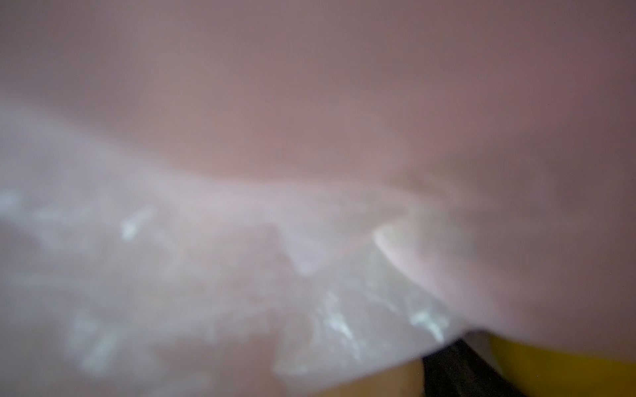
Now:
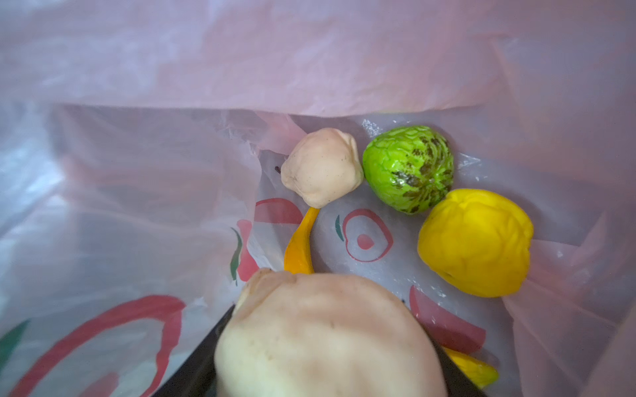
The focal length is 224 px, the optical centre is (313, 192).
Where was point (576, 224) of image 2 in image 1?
out of view
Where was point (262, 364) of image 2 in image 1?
moved
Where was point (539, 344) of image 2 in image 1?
out of view
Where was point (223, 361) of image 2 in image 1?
moved
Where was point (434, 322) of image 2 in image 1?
out of view
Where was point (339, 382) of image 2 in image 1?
moved
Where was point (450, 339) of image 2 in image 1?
out of view
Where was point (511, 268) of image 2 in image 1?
out of view
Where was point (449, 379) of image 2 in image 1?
on the gripper
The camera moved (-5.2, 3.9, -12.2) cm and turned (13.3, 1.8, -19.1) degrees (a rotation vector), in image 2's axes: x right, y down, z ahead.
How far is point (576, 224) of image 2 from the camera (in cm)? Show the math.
Match in image 1: out of view, so can't triangulate
Estimated depth ≈ 18.0 cm
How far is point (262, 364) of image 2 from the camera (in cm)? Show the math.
Match in image 1: it moved, so can't triangulate
Estimated depth ≈ 5.7 cm
